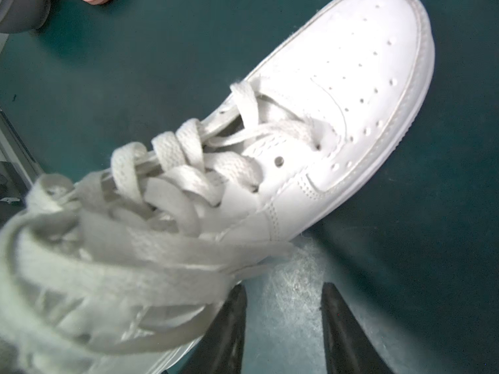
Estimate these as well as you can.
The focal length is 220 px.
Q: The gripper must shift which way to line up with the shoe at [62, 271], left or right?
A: left
